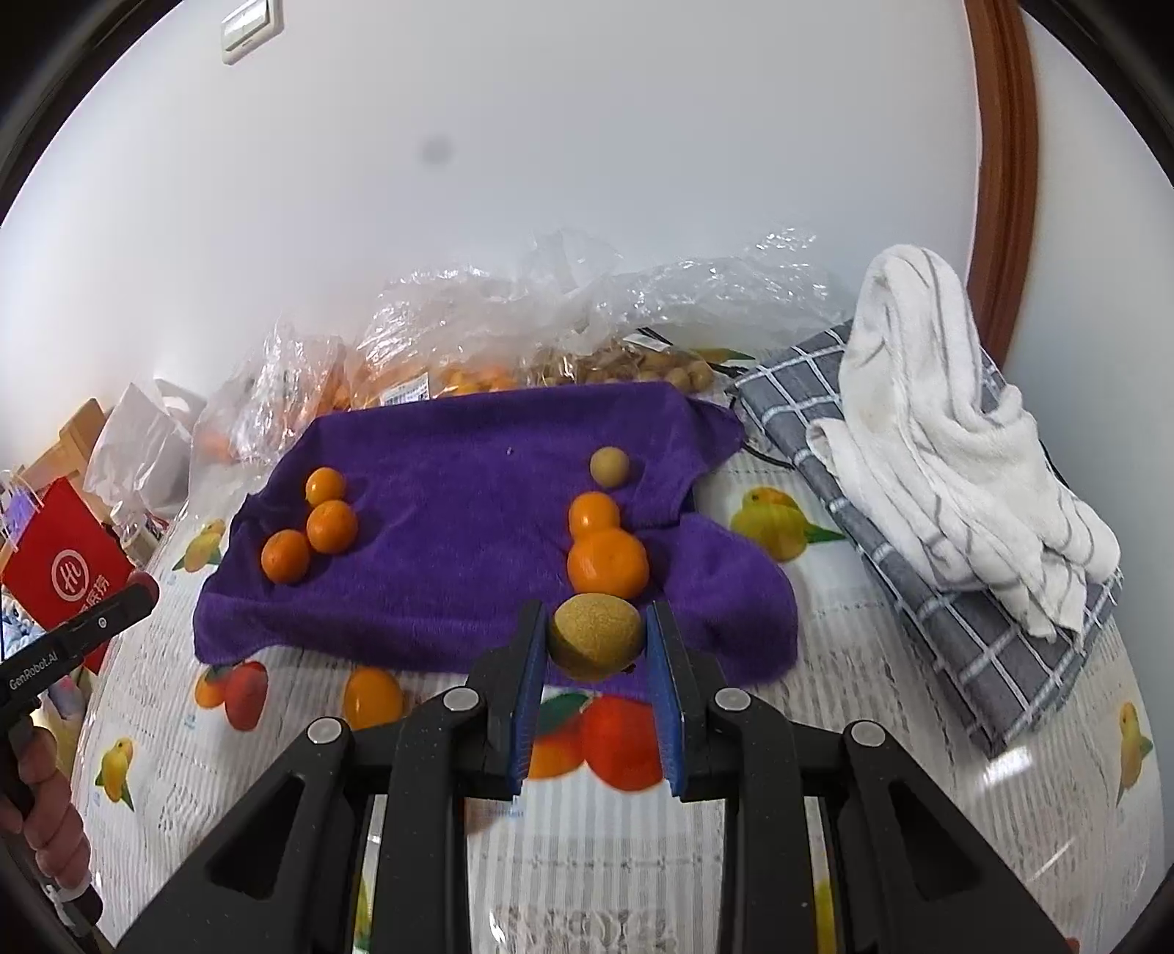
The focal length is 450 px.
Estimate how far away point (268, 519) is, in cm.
28.5
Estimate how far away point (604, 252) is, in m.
0.334
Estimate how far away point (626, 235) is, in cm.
37.8
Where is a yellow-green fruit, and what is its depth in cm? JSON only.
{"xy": [596, 635], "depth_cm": 11.0}
